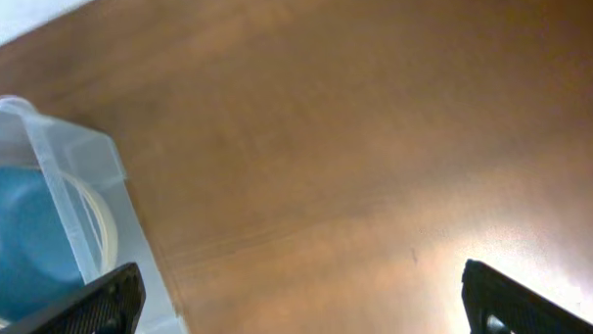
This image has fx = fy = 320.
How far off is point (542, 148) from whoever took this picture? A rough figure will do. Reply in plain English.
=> Somewhere near 37 cm.
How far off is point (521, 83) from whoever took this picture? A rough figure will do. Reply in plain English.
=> Somewhere near 38 cm.
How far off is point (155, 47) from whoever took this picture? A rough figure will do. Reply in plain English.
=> Somewhere near 44 cm.
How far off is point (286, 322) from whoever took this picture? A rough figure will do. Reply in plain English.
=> Somewhere near 41 cm.
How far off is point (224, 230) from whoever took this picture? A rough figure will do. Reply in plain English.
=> Somewhere near 42 cm.
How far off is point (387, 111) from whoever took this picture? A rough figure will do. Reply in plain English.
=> Somewhere near 40 cm.
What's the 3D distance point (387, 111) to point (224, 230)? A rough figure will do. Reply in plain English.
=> They're about 26 cm apart.
